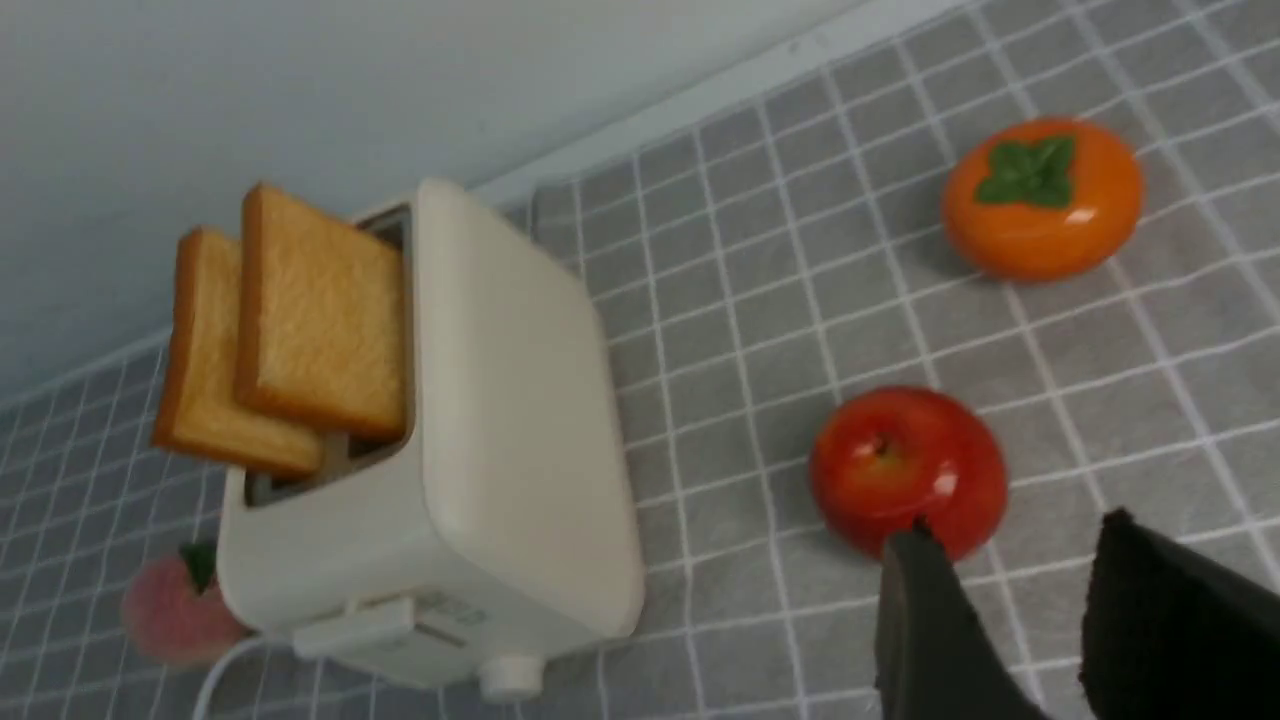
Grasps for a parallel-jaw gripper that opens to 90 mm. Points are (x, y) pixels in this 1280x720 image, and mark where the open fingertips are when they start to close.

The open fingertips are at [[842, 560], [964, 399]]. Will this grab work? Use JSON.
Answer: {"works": true}

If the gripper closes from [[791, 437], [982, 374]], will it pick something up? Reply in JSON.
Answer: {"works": false, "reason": "slips"}

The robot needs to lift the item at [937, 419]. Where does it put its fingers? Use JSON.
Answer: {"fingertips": [[815, 529], [998, 423]]}

